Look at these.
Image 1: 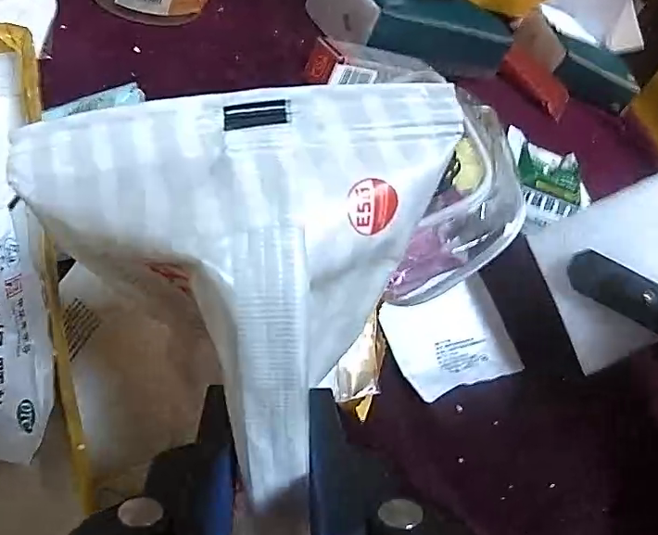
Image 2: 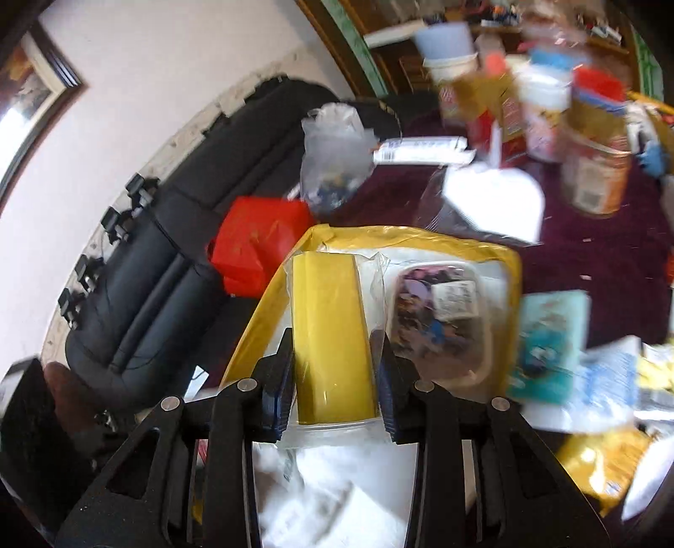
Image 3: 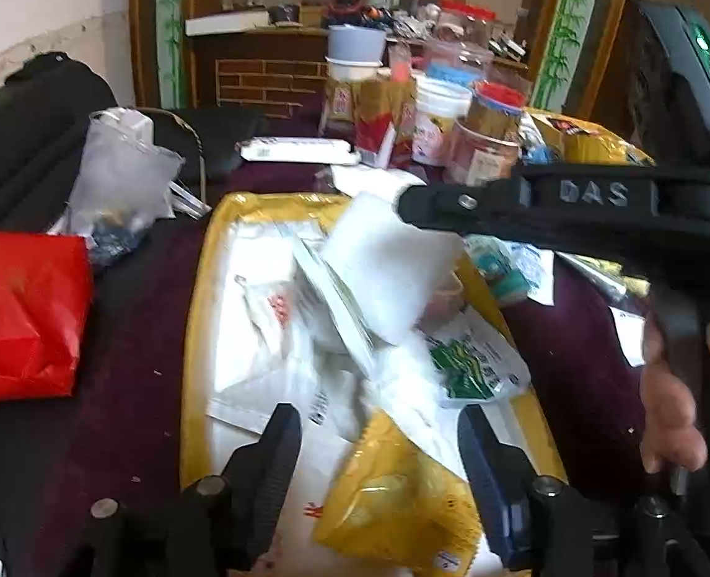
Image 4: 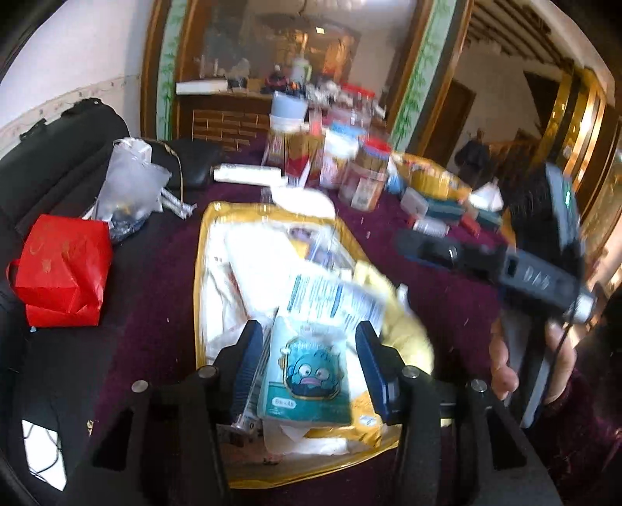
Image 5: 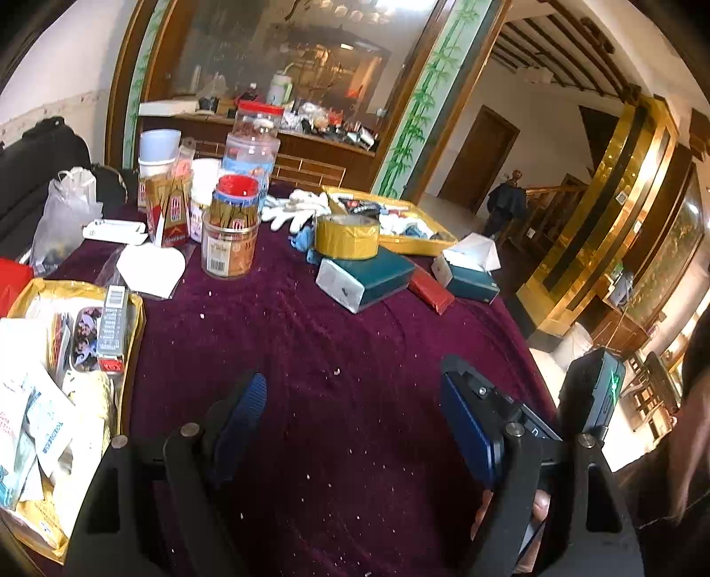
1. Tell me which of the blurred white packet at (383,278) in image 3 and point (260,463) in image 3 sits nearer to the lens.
point (260,463) in image 3
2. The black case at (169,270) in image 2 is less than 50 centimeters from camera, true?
no
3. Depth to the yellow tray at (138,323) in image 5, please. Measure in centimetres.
22
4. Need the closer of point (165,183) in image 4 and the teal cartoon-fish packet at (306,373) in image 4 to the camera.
teal cartoon-fish packet at (306,373) in image 4
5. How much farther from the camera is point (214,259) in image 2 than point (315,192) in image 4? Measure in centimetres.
34
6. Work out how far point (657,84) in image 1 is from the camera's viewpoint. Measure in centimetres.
210
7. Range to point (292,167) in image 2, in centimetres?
100
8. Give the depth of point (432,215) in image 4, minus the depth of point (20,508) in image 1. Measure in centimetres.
33
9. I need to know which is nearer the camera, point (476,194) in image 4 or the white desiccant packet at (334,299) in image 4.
white desiccant packet at (334,299) in image 4
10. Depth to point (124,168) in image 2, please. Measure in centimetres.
78
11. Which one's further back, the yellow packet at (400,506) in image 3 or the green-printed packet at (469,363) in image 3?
green-printed packet
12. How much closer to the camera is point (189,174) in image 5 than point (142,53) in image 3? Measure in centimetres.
79
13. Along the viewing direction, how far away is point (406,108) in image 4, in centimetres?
116
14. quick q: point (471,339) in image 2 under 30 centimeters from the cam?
yes
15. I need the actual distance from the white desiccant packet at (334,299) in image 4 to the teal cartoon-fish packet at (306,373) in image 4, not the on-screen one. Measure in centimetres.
7
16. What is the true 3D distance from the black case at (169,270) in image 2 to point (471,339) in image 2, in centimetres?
98
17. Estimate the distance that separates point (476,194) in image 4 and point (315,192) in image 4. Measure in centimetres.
53
